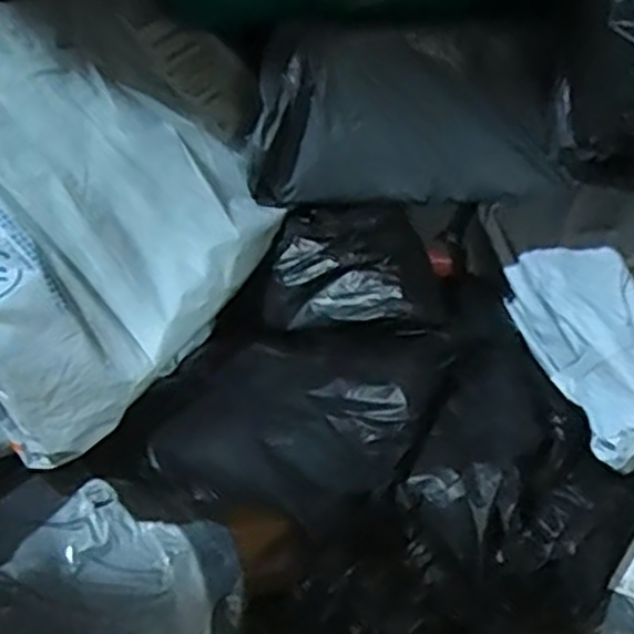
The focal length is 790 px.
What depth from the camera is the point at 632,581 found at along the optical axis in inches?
23.00

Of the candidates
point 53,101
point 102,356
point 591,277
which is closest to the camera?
point 102,356

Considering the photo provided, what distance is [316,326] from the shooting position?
57.4 centimetres

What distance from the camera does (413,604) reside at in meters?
0.545

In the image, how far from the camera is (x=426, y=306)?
562mm

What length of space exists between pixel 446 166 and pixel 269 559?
14.31 inches

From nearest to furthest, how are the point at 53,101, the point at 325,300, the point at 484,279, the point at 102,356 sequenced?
1. the point at 102,356
2. the point at 53,101
3. the point at 325,300
4. the point at 484,279

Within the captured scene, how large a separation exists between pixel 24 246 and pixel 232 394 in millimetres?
167

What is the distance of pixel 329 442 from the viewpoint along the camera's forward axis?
18.76 inches

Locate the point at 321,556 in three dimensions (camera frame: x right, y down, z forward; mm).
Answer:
(4, 171, 551)

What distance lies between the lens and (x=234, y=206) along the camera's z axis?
571 millimetres

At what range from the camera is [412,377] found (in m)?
0.541

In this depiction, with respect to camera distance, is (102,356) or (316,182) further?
(316,182)

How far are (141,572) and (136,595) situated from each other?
0.016m

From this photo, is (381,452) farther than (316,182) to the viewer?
No

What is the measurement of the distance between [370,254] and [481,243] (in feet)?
0.536

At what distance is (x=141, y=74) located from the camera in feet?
1.937

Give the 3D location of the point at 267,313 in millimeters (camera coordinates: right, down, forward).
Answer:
(-36, -3, 571)

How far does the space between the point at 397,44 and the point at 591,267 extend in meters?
0.242

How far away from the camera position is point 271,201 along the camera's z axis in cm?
58.9

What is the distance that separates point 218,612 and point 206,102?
384 millimetres

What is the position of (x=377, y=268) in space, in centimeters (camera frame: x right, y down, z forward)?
(4.3, -3.4, 56.7)
